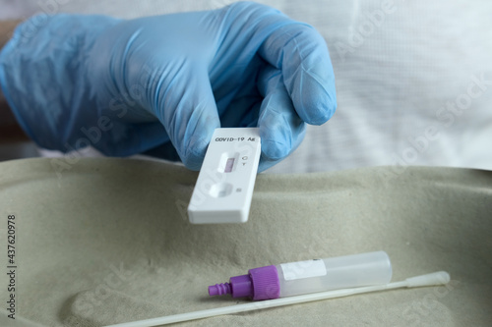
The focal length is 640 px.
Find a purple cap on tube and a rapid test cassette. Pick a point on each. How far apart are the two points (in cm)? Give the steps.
Purple cap on tube: at (251, 285), depth ≈ 24.6 cm
Rapid test cassette: at (226, 178), depth ≈ 22.5 cm
Offset across the image ≈ 4.3 cm
Depth offset = 24.6 − 22.5 = 2.1 cm
Straight-line distance = √(offset across the image² + depth offset²) = √(4.3² + 2.1²) = 4.8 cm
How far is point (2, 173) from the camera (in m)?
0.277
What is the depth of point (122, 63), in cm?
30.6
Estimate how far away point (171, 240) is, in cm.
27.6
